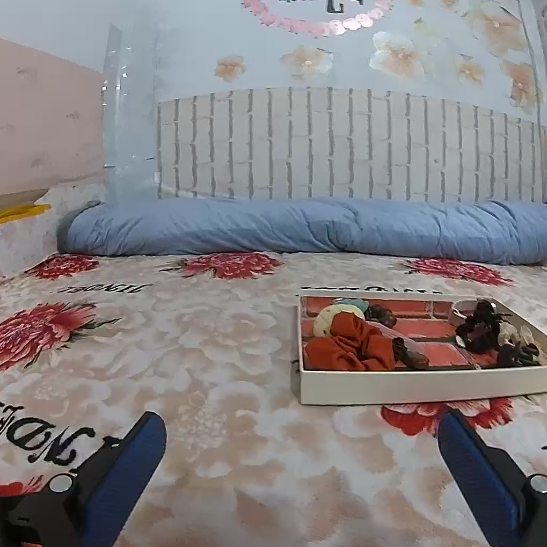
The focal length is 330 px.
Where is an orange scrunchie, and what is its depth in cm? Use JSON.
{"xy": [355, 346], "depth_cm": 32.5}
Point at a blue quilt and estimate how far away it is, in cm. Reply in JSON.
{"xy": [507, 232], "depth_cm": 84.8}
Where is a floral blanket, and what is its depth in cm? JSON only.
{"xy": [289, 540], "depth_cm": 16.0}
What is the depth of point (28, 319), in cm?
44.9
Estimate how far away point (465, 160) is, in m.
1.159
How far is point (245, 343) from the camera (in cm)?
39.6
